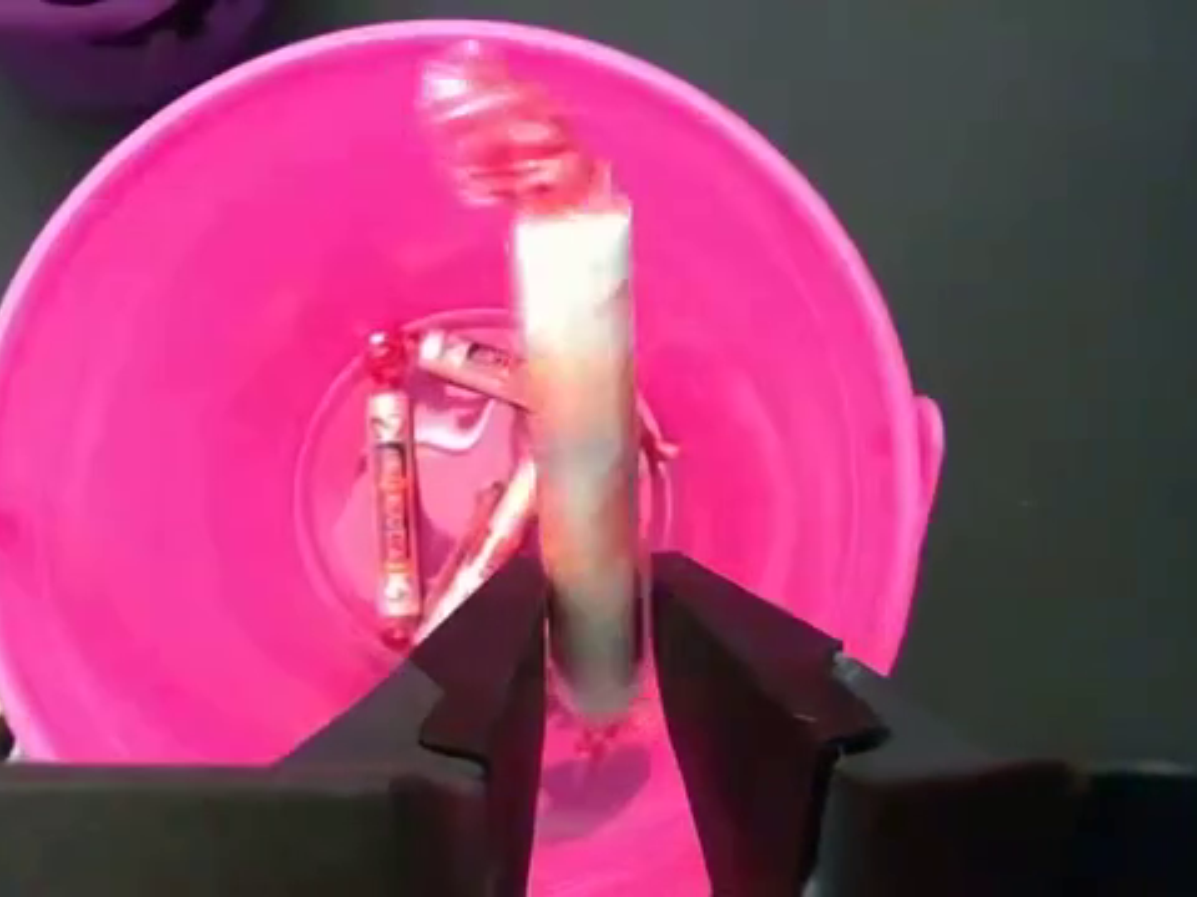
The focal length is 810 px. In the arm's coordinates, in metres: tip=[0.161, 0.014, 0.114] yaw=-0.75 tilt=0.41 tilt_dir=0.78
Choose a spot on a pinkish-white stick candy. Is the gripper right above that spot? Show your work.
Pinkish-white stick candy: at (572, 374)
Where the gripper would land: (589, 597)
Offset right in the image ≈ -0.004 m
Offset up in the image ≈ 0.026 m
Image right, in the arm's axes = (cos(yaw), sin(yaw)) = (cos(-0.75), sin(-0.75)) = (0.732, -0.682)
Image up, in the arm's axes = (-sin(yaw), cos(yaw)) = (0.682, 0.732)
Move = offset right · image right + offset up · image up = -0.004 · (0.732, -0.682) + 0.026 · (0.682, 0.732) = (0.015, 0.022) m
New position = tip + move = (0.161, 0.014) + (0.015, 0.022) = (0.176, 0.036) m
Distance to move = √(0.015² + 0.022²) = 0.027 m
Lined up (within 0.02 m)? 0.027 ≥ 0.02, so no
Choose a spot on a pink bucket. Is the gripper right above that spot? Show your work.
Pink bucket: at (163, 424)
Where the gripper would land: (589, 597)
Offset right in the image ≈ -0.078 m
Offset up in the image ≈ 0.028 m
Image right, in the arm's axes = (cos(yaw), sin(yaw)) = (cos(-0.75), sin(-0.75)) = (0.732, -0.682)
Image up, in the arm's axes = (-sin(yaw), cos(yaw)) = (0.682, 0.732)
Move = offset right · image right + offset up · image up = -0.078 · (0.732, -0.682) + 0.028 · (0.682, 0.732) = (-0.038, 0.074) m
New position = tip + move = (0.161, 0.014) + (-0.038, 0.074) = (0.123, 0.088) m
Distance to move = √((-0.038)² + 0.074²) = 0.083 m
Lined up (within 0.02 m)? 0.083 ≥ 0.02, so no
